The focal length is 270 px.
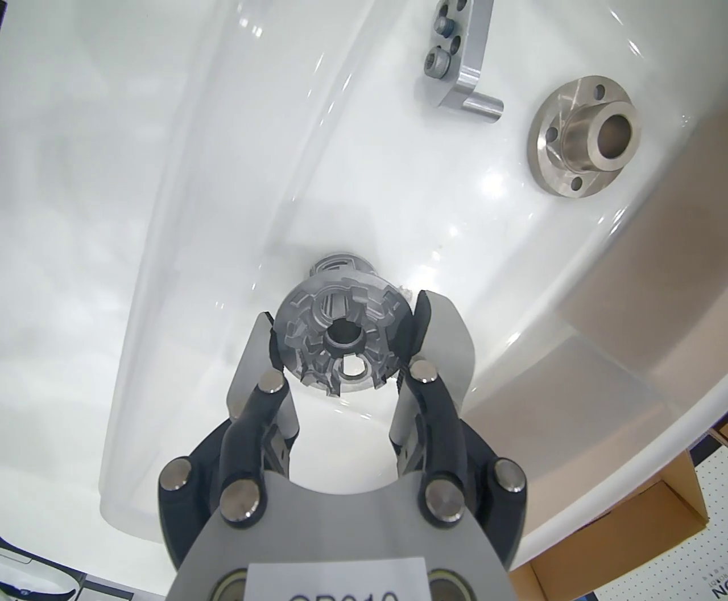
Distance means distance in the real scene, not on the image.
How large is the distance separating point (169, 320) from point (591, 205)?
26.6cm

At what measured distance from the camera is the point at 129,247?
0.505ft

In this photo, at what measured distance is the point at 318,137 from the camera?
136mm

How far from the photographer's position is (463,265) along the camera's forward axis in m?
0.168

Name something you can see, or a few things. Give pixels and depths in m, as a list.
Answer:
- dark grey toothed cast-metal hub (341, 346): 0.112 m

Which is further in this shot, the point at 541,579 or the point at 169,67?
the point at 541,579

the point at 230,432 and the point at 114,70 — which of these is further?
the point at 114,70

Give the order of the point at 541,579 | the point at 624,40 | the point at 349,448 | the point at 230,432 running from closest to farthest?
the point at 230,432
the point at 624,40
the point at 349,448
the point at 541,579

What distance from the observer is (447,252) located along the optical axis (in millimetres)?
164

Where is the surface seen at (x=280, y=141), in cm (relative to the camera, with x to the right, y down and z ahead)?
(-3.7, -7.8, 13.6)

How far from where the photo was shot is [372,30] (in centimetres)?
11.8

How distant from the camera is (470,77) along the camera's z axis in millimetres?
105

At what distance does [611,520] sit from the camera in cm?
26.7

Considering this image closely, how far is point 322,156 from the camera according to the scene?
13.9cm

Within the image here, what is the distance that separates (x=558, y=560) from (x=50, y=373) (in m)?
0.519

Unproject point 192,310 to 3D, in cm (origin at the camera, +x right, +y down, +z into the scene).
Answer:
(-10.0, 0.9, 16.9)

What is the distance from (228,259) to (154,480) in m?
0.228

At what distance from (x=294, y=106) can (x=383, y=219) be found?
0.071m
